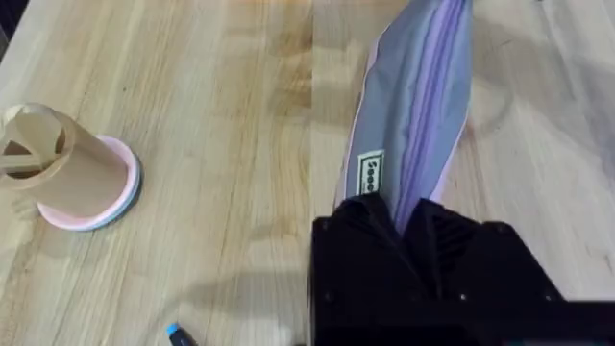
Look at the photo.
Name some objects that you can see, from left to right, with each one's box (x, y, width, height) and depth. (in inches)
1. wooden stick: [0, 155, 42, 18]; 8.9 in
2. pink round coaster: [37, 136, 103, 95]; 10.3 in

